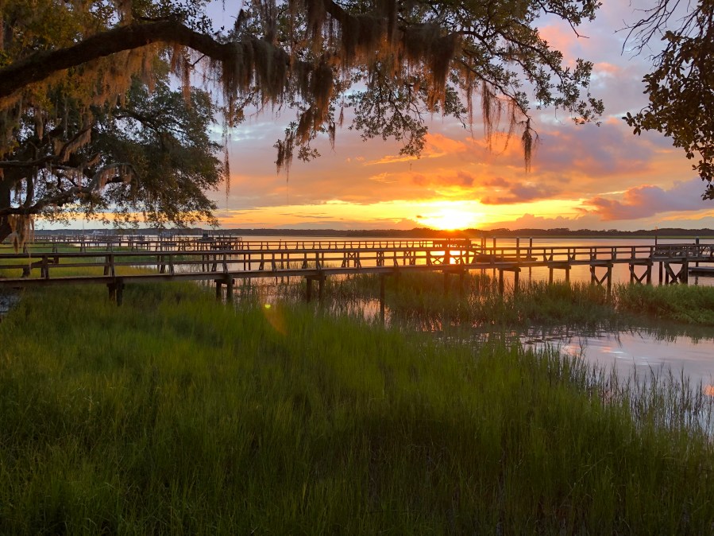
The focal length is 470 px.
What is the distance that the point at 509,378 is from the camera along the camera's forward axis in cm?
680

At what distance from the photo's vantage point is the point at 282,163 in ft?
26.5

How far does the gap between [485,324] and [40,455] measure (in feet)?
45.6

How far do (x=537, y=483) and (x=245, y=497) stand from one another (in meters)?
2.46

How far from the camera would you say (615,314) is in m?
17.3

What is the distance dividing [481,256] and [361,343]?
18.5 m

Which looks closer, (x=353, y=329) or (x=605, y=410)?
(x=605, y=410)

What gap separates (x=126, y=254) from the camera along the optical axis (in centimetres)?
1424

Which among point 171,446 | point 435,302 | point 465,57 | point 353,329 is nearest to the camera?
point 171,446

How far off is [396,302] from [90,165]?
1180 cm

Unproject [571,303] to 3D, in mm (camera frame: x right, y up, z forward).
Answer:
(8508, -1402, 18797)

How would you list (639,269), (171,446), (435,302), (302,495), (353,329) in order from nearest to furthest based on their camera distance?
1. (302,495)
2. (171,446)
3. (353,329)
4. (435,302)
5. (639,269)

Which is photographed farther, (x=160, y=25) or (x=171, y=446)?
(x=160, y=25)

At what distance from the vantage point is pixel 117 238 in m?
48.1

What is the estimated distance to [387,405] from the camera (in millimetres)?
5574

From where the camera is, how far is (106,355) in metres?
7.37

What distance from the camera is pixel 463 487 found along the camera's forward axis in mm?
3939

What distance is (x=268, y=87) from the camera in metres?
5.80

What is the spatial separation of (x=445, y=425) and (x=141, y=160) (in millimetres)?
15959

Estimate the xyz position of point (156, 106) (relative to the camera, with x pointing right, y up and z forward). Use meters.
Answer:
(-7.69, 6.16, 18.14)

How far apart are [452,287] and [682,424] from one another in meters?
17.7

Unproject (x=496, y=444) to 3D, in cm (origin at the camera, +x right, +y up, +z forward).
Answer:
(136, -172, 462)

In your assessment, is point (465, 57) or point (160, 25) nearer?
point (160, 25)
